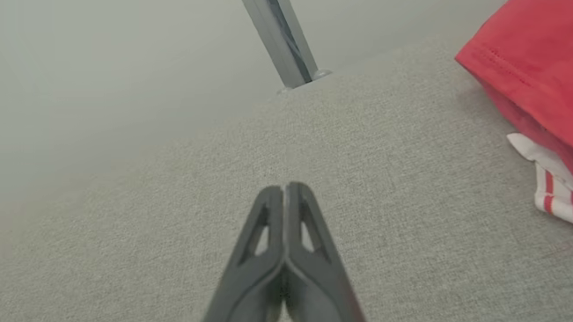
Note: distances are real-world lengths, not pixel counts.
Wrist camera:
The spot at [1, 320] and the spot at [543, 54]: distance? 17.2 in
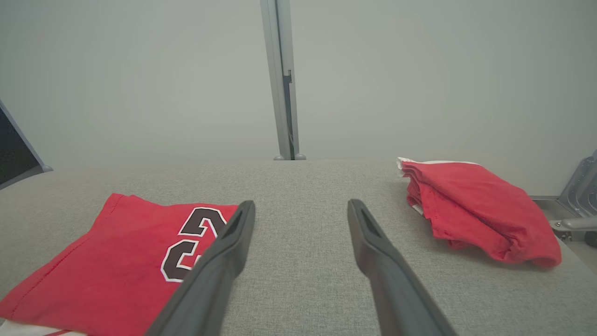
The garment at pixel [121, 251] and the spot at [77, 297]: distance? 2.1 in
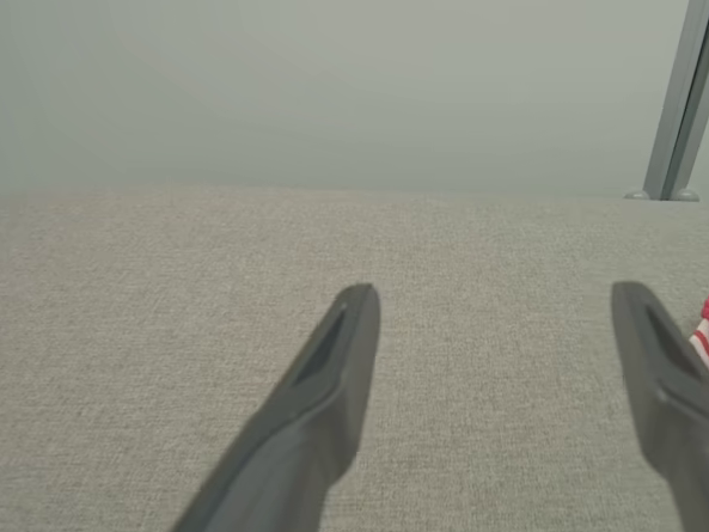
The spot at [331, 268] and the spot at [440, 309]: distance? 3.0 in
